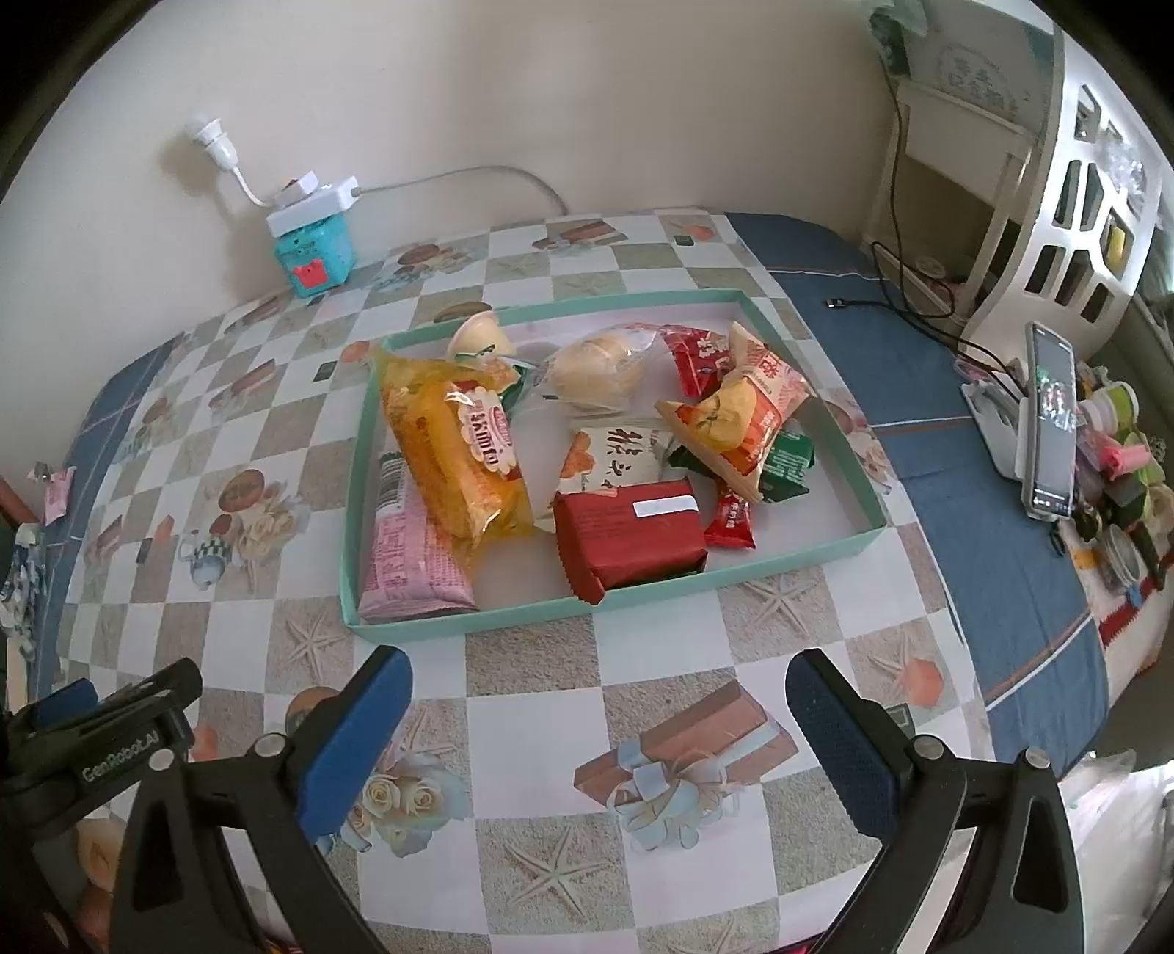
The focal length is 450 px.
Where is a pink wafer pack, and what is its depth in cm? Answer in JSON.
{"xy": [412, 558], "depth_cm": 20.4}
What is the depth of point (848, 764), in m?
0.068
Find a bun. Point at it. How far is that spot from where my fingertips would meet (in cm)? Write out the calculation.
Where the fingertips would meet: at (599, 642), depth ≈ 12.9 cm
Bun: at (599, 371), depth ≈ 25.1 cm
Forward = object depth - fingertip depth = 25.1 - 12.9 = 12.2 cm
Right of the fingertips ≈ 0.1 cm
Down from the fingertips ≈ -12.1 cm
Total distance = √(forward² + right² + down²) = √(12.2² + 0.1² + (-12.1)²) = 17.2 cm
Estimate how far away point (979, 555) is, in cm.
23.2
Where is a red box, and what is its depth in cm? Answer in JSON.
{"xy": [632, 533], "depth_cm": 19.7}
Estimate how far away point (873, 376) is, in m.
0.318
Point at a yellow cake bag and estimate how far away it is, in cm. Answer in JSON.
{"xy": [459, 448], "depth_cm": 19.0}
